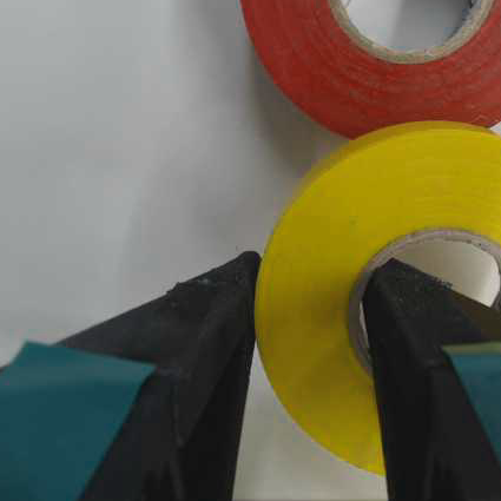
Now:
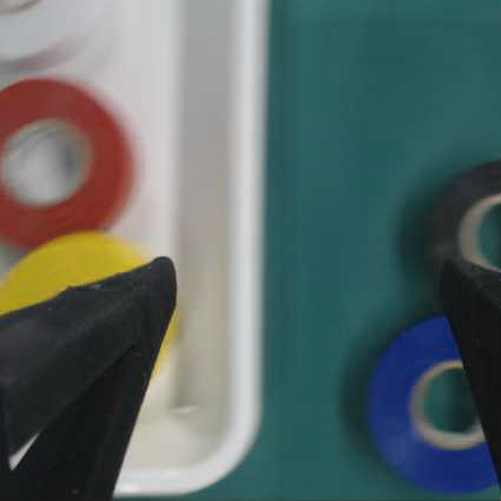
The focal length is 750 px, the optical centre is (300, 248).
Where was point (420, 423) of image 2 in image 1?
out of view
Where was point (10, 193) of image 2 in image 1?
[339, 17]
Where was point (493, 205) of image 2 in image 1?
out of view
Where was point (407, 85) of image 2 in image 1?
out of view
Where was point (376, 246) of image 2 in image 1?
out of view
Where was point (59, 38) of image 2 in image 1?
out of view
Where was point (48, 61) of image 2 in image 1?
out of view
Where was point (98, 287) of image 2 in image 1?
on the gripper
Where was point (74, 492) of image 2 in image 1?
on the gripper
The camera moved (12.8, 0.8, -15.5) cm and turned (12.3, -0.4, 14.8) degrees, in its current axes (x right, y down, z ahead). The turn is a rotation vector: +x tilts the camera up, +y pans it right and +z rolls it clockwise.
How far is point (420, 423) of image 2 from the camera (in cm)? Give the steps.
Same point in image 1: out of view, so can't triangulate
Depth ~ 32.0 cm
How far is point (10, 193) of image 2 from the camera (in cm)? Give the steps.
Same point in image 1: (339, 17)
Lens distortion: small
Corrected for the turn = (339, 17) rotated by (-12.3, 0.4, -14.8) degrees = (305, 180)
Disparity in x = 305 - 10 = 295 px
Pixels from centre = 305 - 300 = 5 px
Depth = (focal length * move right - pixels from centre * move ahead) / disparity = (750 * 12.8 - 5 * (-15.5)) / 295 = (9600 - (-77.5)) / 295 = 9677.5 / 295 = 32.8 cm
